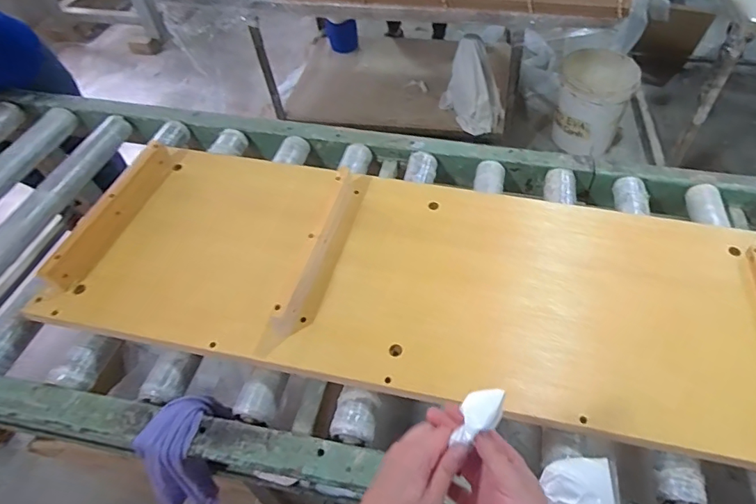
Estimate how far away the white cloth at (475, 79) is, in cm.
192.3
